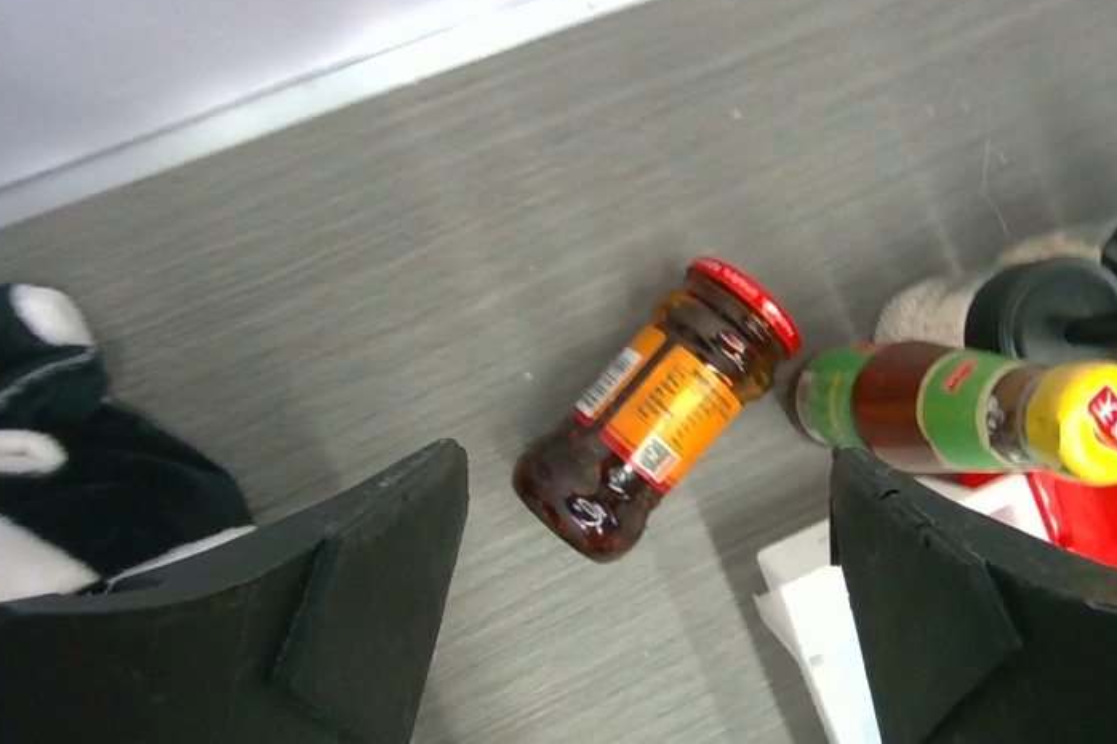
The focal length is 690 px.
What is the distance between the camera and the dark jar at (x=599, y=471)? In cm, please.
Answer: around 28.9 centimetres
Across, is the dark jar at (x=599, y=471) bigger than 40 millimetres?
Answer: yes
